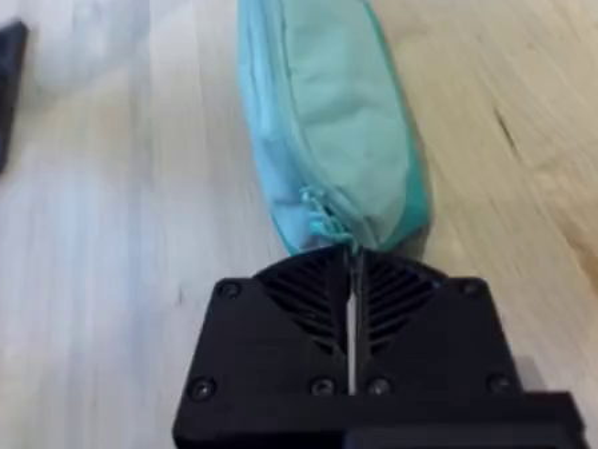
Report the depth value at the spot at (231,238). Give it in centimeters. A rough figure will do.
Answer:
31 centimeters
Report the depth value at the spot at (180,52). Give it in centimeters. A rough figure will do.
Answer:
41 centimeters
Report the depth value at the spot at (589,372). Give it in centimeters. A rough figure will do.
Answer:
19 centimeters
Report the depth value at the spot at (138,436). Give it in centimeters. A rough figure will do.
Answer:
28 centimeters
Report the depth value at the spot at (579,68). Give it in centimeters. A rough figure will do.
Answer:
25 centimeters
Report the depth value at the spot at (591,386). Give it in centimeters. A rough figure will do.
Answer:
19 centimeters
